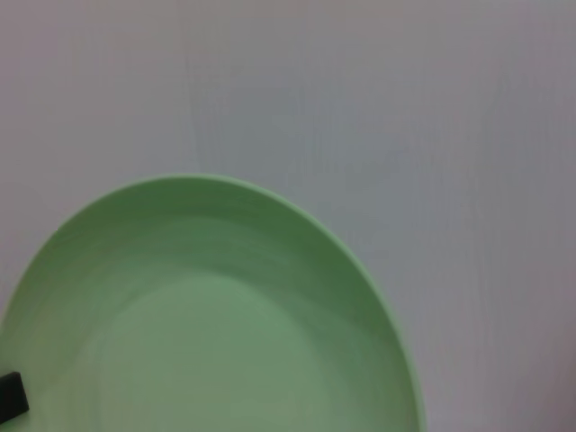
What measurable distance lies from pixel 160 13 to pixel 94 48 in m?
0.050

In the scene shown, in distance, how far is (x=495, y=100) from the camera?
0.336 m

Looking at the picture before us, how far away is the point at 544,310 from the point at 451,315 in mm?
56

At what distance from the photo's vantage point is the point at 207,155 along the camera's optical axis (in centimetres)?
35.9

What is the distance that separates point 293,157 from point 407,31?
105 millimetres

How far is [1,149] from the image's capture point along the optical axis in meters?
0.358

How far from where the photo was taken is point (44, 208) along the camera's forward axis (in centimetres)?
35.9

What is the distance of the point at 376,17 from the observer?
1.131 ft

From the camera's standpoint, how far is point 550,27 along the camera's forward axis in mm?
326

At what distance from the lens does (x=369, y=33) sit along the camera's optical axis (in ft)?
1.134

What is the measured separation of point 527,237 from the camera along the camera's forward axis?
33.8cm

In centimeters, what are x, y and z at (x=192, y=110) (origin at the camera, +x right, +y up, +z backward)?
(-6.8, 7.1, -36.2)

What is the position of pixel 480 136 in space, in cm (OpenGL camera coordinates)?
(11.5, 5.0, -33.9)

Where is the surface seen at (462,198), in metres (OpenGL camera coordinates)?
(0.105, 0.012, -0.342)

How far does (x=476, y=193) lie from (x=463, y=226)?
0.071 ft

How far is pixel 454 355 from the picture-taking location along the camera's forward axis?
0.343 metres

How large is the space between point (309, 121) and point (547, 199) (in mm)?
155
